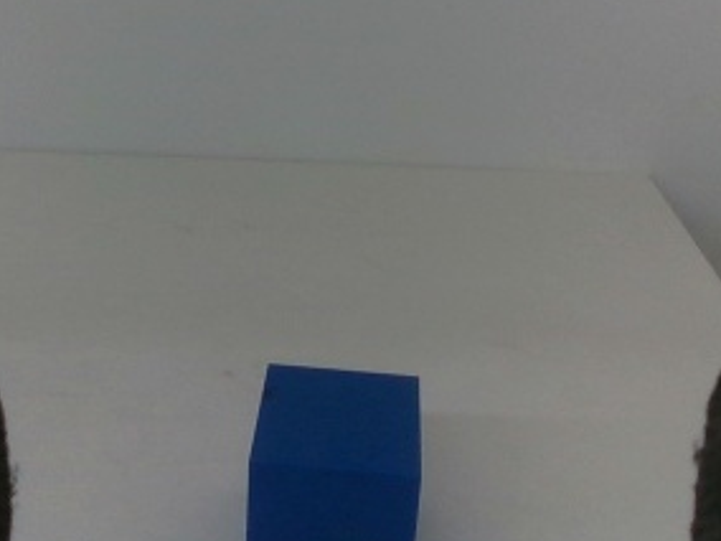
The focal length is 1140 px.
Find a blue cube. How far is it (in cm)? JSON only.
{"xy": [336, 471], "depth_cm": 32.4}
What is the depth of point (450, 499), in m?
0.40
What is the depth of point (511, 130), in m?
0.66
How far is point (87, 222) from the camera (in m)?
0.58
